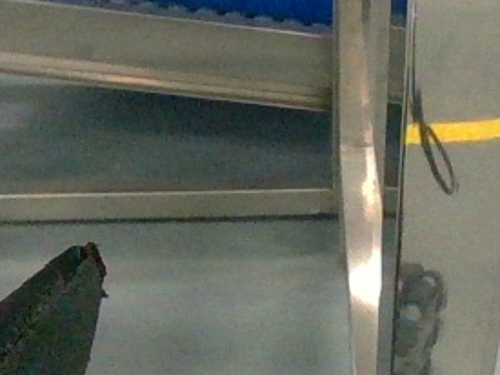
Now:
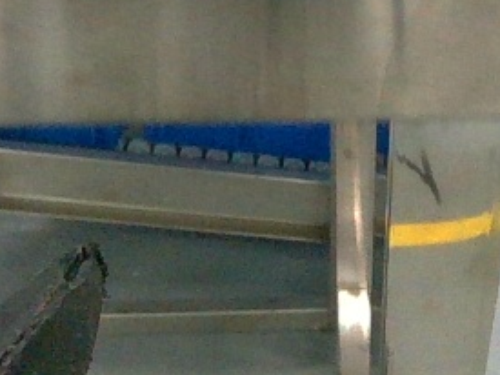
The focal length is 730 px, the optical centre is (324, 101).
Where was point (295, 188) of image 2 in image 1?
[294, 43]
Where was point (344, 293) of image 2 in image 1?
[349, 147]
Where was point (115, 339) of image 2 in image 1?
[93, 228]
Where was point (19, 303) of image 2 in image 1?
on the gripper
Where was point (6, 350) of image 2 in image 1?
on the gripper
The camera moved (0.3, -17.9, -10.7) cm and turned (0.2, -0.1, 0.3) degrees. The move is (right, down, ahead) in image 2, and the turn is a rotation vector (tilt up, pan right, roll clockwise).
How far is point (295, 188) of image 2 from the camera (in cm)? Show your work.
In image 1: (294, 43)
Lens distortion: small
Corrected for the turn = (294, 43) rotated by (-0.2, 0.1, -0.3) degrees = (295, 46)
Disparity in y = 46 − 188 = -142 px
Pixels from centre = 46 − 101 = -55 px
Depth = (focal length × move down − pixels from centre × move ahead) / disparity = (730 × (-17.9) − (-55) × (-10.7)) / (-142) = (-13067 − 588.5) / (-142) = -13655.5 / (-142) = 96.2 cm
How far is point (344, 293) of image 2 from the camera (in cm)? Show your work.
In image 1: (349, 147)
Lens distortion: small
Corrected for the turn = (349, 147) rotated by (-0.2, 0.1, -0.3) degrees = (351, 149)
Disparity in y = 149 − 293 = -144 px
Pixels from centre = 149 − 101 = 48 px
Depth = (focal length × move down − pixels from centre × move ahead) / disparity = (730 × (-17.9) − 48 × (-10.7)) / (-144) = (-13067 − (-513.6)) / (-144) = -12553.4 / (-144) = 87.2 cm
